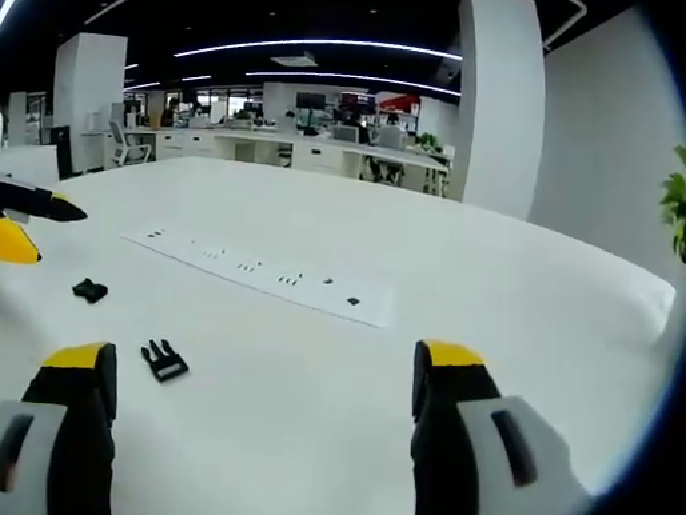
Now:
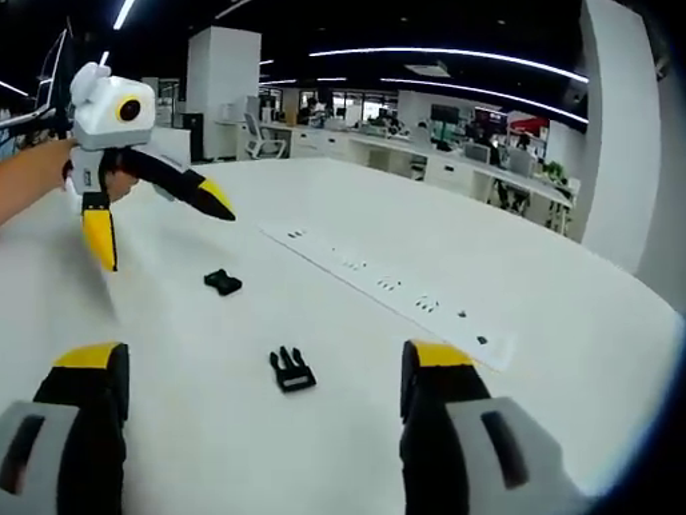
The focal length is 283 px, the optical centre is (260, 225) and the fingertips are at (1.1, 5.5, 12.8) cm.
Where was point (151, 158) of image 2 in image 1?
[1, 183]
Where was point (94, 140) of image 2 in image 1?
out of view
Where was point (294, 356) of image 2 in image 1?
[163, 347]
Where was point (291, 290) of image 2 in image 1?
[154, 287]
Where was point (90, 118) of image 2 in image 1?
out of view
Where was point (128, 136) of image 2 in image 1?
out of view
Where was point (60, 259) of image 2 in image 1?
out of view
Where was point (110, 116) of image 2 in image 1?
out of view
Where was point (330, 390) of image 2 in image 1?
[203, 373]
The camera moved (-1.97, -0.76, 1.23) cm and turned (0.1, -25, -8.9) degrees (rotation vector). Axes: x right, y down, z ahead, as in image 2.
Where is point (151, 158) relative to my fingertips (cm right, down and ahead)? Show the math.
In image 1: (1, 183)
Lens distortion: too large to triangulate
Depth by eye ≈ 26.2 cm
Right of the camera ≈ -10.9 cm
Down from the camera ≈ -6.7 cm
From the fingertips = (right, down, depth) - fingertips = (-10.9, -6.7, 26.2) - (1.1, 5.5, 12.8) = (-12.0, -12.2, 13.4) cm
Between the fingers? no
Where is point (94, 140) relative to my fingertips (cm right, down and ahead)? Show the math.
In image 1: out of view, so can't triangulate
Depth by eye ≈ 21.6 cm
Right of the camera ≈ -15.1 cm
Down from the camera ≈ -7.6 cm
From the fingertips = (right, down, depth) - fingertips = (-15.1, -7.6, 21.6) - (1.1, 5.5, 12.8) = (-16.2, -13.1, 8.8) cm
Between the fingers? no
